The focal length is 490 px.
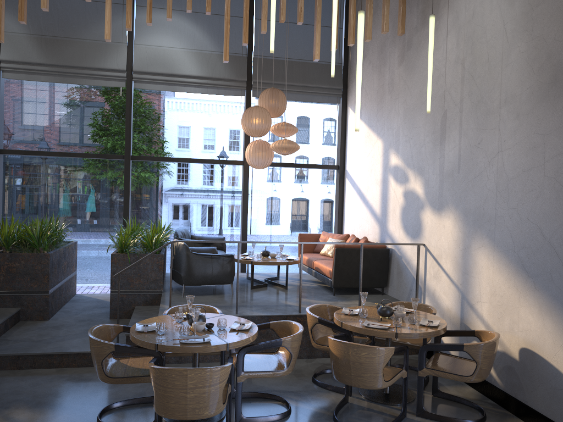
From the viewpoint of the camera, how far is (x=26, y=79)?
8055 millimetres

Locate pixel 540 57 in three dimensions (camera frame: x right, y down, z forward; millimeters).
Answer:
(2265, -1341, 4270)

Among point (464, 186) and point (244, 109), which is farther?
point (244, 109)

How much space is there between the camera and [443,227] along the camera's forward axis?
5.73 metres

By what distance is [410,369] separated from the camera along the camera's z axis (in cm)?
557

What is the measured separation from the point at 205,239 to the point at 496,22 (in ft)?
18.4

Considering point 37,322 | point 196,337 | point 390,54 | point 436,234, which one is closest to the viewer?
point 196,337

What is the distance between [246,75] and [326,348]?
217 inches

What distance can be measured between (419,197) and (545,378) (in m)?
2.77

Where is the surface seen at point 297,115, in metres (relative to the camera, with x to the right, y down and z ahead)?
(0.88, -5.22, 26.52)

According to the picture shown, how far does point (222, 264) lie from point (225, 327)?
2508 millimetres

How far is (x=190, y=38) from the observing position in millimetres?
8571

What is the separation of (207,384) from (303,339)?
105 inches

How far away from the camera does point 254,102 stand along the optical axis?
86.4 feet

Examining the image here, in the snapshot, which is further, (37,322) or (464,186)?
(37,322)

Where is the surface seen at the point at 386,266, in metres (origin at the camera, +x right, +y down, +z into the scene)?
(1.52, 0.81, 7.07)

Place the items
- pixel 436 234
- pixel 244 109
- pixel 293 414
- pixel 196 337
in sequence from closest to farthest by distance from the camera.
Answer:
pixel 196 337
pixel 293 414
pixel 436 234
pixel 244 109

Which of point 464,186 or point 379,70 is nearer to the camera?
point 464,186

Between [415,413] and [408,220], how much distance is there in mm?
2837

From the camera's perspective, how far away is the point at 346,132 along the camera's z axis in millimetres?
9194

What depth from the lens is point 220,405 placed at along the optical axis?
3.39 meters

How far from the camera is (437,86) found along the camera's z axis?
5.96m

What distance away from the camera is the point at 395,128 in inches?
280
